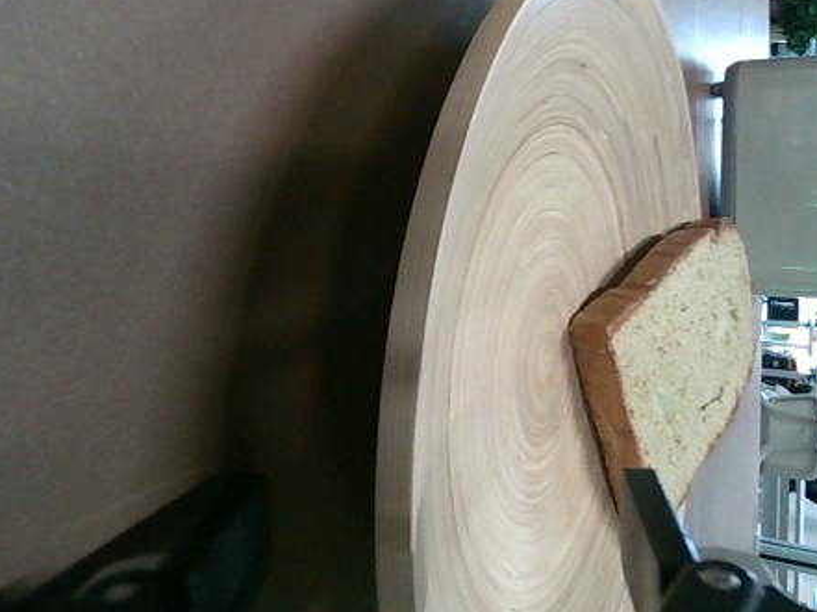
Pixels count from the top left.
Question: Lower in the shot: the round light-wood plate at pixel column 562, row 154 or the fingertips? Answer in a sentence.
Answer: In the shot, the fingertips appear lower than the round light-wood plate at pixel column 562, row 154.

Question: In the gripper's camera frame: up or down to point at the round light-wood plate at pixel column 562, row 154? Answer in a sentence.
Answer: That's a move up.

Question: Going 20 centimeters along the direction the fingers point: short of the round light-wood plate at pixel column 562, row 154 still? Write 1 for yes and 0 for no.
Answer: 0

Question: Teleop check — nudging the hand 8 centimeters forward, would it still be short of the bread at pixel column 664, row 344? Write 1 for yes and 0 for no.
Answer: 1

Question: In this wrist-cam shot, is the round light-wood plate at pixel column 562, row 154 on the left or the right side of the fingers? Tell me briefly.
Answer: Going by the photo, right.

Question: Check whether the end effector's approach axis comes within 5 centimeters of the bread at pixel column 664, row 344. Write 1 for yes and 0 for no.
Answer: 0

